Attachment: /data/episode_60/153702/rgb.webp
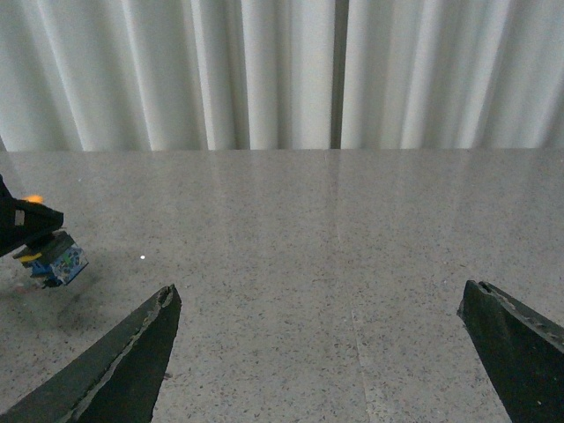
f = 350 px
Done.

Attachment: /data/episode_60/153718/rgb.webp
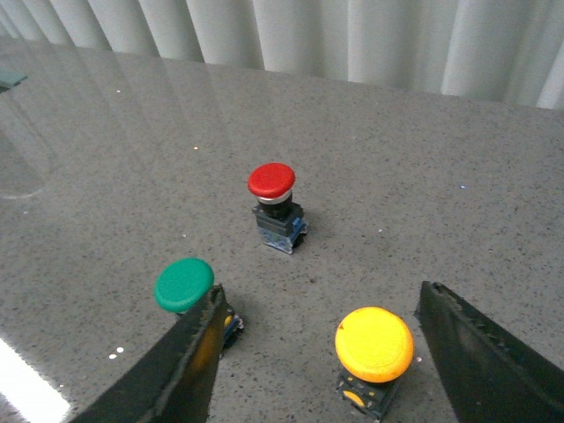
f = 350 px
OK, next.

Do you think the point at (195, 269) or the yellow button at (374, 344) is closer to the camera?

The yellow button at (374, 344), I think.

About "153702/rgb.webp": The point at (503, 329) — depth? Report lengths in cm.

I'd estimate 8.4cm.

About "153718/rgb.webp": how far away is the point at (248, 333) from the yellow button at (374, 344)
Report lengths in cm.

Somewhere around 12.2cm.

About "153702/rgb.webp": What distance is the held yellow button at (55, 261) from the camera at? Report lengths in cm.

30.7cm or so.

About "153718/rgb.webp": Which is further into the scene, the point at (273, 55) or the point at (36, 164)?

The point at (273, 55) is further.

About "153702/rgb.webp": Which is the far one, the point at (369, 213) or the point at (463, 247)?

The point at (369, 213) is farther.

